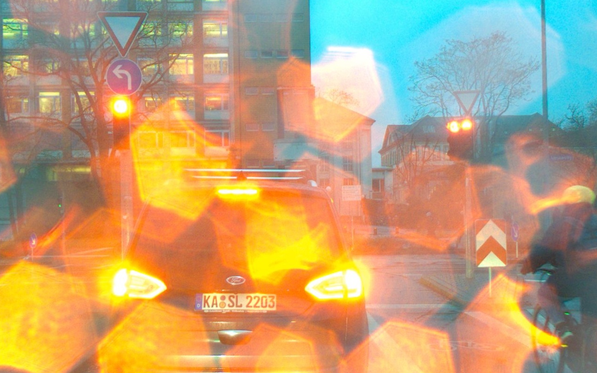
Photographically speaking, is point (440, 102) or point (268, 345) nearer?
point (268, 345)

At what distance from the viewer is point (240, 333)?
15.2 feet

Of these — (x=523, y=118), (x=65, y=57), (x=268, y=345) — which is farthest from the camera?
(x=523, y=118)

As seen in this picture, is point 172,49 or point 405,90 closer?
point 172,49

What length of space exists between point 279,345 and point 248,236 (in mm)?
682

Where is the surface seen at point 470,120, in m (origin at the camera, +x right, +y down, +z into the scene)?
(2.86, -1.04, 12.53)

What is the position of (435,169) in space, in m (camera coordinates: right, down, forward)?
(2.28, -0.27, 12.60)

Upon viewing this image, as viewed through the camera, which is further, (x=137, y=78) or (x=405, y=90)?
(x=405, y=90)

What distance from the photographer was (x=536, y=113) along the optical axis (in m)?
12.3

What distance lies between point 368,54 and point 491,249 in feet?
17.1

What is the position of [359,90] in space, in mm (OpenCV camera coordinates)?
(1287, -1932, 15912)

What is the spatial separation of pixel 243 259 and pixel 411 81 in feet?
38.3

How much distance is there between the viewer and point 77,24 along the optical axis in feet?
40.5

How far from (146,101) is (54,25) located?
1837 millimetres

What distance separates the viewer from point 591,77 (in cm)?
1205

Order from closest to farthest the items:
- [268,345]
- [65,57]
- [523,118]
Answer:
[268,345] → [65,57] → [523,118]

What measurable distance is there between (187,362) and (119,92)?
28.4 ft

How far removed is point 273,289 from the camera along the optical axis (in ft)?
15.4

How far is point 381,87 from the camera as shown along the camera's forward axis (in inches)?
621

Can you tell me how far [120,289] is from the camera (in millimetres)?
4542

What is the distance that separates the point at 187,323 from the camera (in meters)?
4.54

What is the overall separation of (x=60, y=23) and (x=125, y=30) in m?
1.03

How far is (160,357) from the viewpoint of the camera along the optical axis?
4.59 metres
